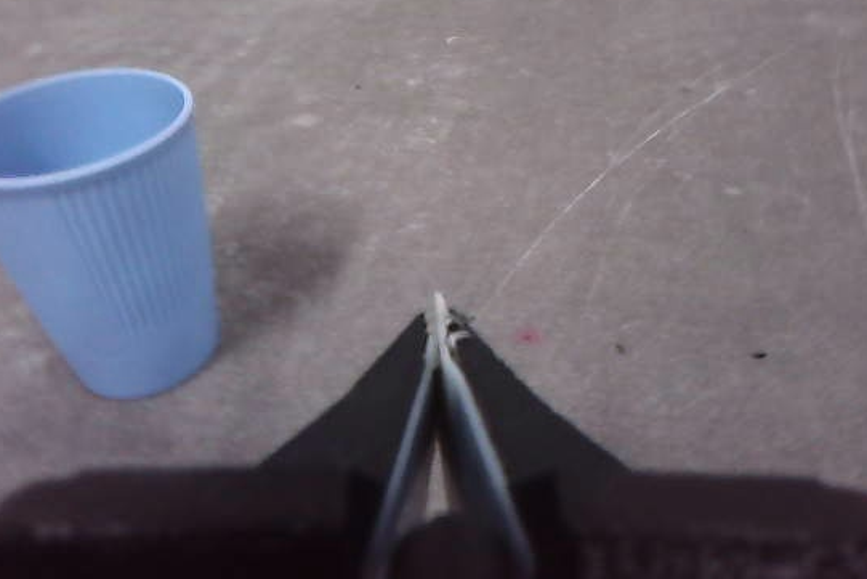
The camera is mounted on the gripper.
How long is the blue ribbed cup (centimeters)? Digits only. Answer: 12.4
